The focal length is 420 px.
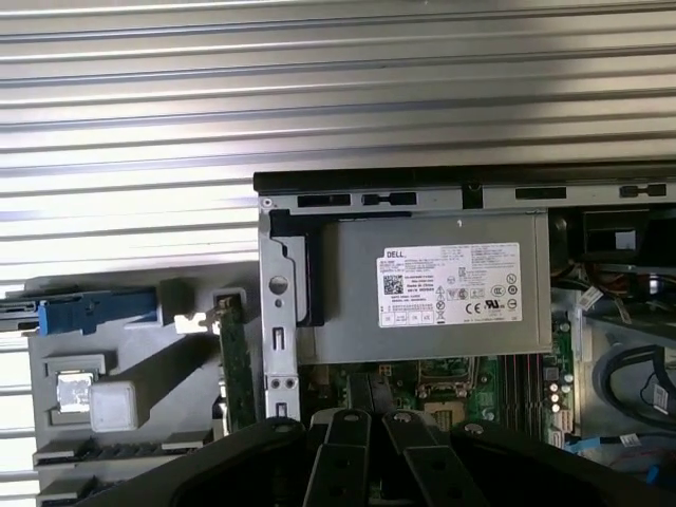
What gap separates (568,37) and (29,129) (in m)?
0.496

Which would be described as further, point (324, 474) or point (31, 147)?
point (31, 147)

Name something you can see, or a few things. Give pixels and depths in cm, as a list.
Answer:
- ram (235,363): 31.7 cm

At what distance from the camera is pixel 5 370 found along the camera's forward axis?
376 millimetres

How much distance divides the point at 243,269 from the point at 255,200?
6.4 centimetres

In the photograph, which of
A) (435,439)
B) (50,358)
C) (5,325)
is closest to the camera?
(435,439)

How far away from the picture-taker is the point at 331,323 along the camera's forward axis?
0.224 metres

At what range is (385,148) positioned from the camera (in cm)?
37.6

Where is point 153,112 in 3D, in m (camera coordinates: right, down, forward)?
(-0.167, -0.132, 0.374)

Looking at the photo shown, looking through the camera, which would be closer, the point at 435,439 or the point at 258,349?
the point at 435,439

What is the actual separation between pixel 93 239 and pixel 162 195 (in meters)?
0.074

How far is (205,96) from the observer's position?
37.4 cm

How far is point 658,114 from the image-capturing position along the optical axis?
37.6cm

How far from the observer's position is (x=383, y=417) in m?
0.122

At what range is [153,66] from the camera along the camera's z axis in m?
0.373

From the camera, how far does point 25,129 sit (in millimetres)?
374

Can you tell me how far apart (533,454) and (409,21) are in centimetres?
38.0

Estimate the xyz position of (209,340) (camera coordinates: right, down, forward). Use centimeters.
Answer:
(-11.5, 7.3, 37.1)
